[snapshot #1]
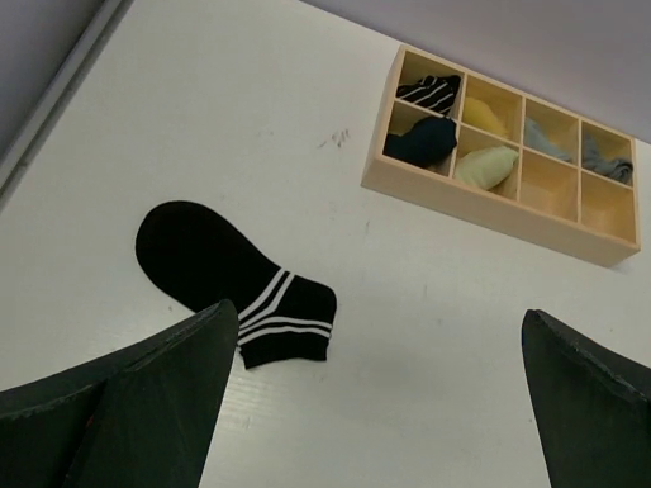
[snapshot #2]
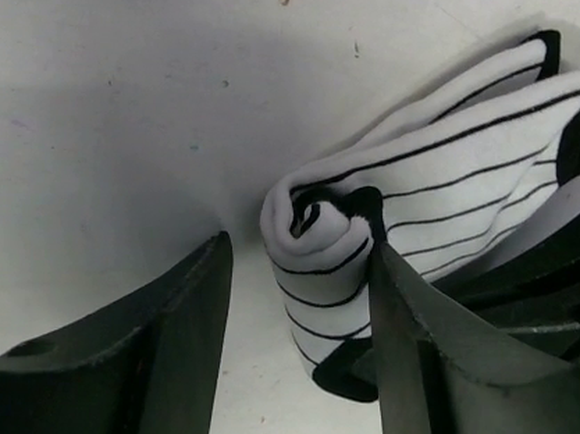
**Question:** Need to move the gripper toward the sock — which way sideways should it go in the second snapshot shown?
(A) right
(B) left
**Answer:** A

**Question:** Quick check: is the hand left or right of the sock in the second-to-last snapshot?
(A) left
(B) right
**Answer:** B

